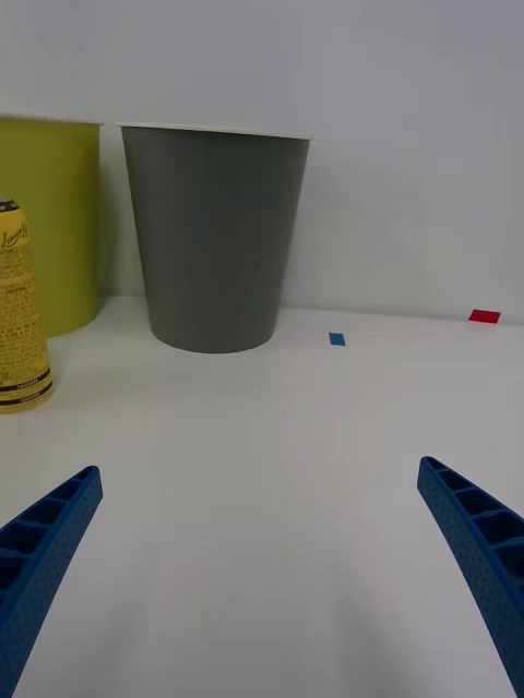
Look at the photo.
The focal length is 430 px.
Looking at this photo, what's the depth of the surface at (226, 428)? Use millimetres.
About 370 mm.

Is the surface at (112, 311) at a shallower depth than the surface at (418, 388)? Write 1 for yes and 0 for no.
0

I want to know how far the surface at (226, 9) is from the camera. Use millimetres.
About 492 mm.

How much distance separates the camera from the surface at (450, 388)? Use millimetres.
About 463 mm.

